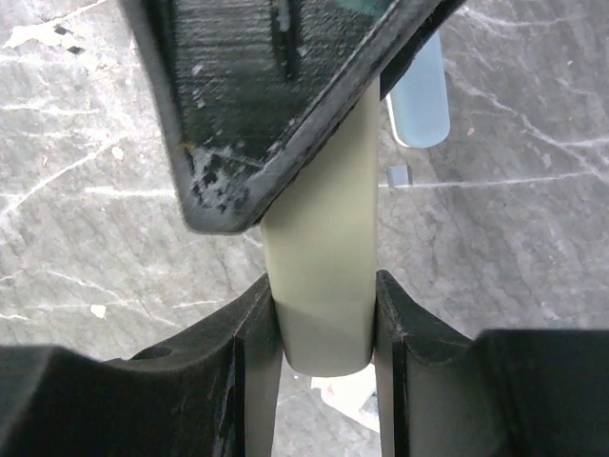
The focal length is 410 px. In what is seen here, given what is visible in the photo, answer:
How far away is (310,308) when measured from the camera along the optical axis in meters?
0.112

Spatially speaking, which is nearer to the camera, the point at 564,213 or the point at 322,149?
the point at 322,149

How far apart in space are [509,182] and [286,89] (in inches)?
9.24

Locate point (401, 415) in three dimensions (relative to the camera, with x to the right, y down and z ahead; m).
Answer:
(0.019, 0.036, 0.078)

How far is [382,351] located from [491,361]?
83 mm

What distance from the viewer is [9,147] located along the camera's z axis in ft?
0.919

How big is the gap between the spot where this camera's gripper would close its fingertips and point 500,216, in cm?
16.7

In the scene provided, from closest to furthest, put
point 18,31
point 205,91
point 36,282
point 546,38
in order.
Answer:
point 205,91 < point 546,38 < point 18,31 < point 36,282

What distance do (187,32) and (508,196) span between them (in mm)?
246

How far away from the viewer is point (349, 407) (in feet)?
0.921

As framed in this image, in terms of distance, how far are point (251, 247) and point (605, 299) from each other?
0.247m

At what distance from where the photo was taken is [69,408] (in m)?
0.040

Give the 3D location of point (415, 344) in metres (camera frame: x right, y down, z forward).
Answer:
(0.021, 0.022, 0.076)

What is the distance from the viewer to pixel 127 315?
293 mm

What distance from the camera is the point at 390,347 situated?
0.091 m

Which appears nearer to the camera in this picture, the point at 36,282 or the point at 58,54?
the point at 58,54

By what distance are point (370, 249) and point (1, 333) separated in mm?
306

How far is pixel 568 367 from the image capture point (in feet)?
0.099

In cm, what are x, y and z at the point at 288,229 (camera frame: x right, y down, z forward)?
(-0.3, 0.0, 9.8)

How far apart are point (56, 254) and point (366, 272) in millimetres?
257

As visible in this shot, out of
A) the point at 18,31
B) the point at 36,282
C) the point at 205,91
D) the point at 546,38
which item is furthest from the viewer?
the point at 36,282

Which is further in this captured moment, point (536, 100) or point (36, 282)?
point (36, 282)

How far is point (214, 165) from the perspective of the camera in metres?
0.077

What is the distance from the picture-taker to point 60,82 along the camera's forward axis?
0.271m

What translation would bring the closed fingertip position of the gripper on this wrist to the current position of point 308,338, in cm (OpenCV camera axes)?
(-0.9, 1.3, -3.0)

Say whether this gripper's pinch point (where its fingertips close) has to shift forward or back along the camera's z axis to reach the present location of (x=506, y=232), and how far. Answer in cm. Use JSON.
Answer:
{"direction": "forward", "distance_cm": 11.5}

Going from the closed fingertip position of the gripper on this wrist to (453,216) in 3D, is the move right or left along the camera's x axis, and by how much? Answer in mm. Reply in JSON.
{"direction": "right", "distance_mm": 89}
